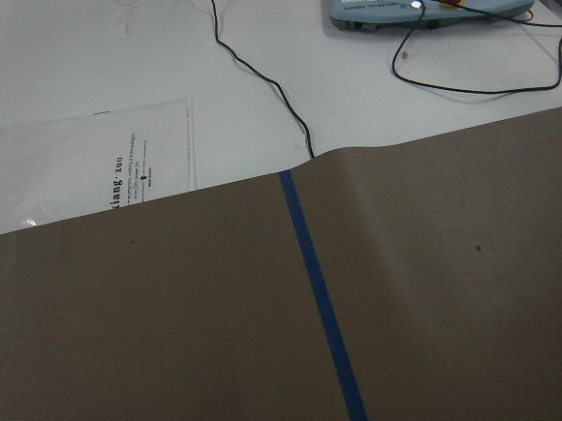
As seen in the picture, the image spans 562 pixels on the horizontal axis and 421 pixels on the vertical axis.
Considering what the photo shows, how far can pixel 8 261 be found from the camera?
36.4 cm

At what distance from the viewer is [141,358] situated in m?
0.306

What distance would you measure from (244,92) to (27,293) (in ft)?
1.274

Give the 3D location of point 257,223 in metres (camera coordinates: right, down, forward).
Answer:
(-0.019, 0.010, 0.363)

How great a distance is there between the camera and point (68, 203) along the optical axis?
53.0cm

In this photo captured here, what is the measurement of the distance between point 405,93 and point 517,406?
426mm

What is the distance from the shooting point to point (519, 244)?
329 mm

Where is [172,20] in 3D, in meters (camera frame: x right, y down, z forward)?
(-0.180, -0.317, 0.753)

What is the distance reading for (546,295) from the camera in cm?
30.4

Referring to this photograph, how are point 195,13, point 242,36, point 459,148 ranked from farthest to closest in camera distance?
point 195,13 → point 242,36 → point 459,148

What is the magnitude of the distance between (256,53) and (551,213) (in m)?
0.477

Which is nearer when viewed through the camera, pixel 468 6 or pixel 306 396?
pixel 306 396

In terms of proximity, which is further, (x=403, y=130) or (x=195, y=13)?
(x=195, y=13)

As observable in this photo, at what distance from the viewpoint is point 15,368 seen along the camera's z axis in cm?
31.1

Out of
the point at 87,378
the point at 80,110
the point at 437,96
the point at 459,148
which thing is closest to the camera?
the point at 87,378

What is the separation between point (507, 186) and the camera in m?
0.361

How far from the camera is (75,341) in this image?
0.319 meters

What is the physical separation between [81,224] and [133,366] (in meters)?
0.138

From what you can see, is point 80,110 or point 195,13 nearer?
point 80,110

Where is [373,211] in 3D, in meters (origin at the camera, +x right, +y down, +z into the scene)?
(0.073, 0.001, 0.358)

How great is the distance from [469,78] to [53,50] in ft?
2.101

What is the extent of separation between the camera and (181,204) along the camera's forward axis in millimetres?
382

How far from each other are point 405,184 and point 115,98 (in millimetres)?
455
